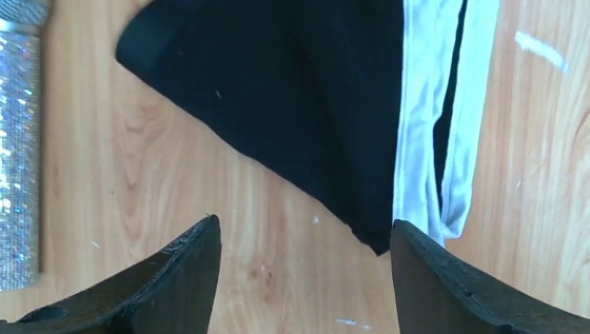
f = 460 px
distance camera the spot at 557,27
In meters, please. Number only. 0.238
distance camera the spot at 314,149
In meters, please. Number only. 0.267
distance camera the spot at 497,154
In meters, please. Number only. 0.254
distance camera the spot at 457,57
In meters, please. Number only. 0.254
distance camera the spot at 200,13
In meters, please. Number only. 0.286
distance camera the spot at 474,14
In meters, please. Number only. 0.249
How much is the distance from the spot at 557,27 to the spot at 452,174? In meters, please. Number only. 0.095
